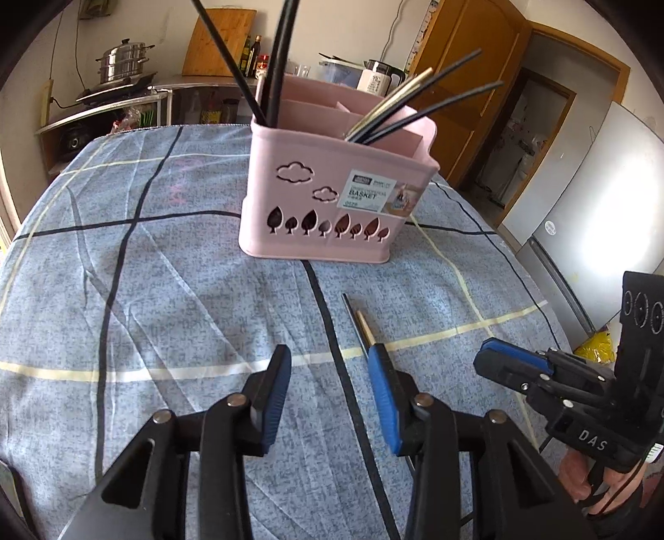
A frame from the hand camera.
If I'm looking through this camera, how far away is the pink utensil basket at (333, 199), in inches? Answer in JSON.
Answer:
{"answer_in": 7.3}
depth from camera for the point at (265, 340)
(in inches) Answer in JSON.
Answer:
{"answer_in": 6.4}
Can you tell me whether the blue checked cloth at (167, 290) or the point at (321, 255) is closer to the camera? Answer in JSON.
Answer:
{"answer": "blue checked cloth at (167, 290)"}
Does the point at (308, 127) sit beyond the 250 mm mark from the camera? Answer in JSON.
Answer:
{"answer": false}
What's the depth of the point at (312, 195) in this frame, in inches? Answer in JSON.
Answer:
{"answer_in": 7.1}
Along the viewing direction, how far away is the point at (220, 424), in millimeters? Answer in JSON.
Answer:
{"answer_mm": 64}
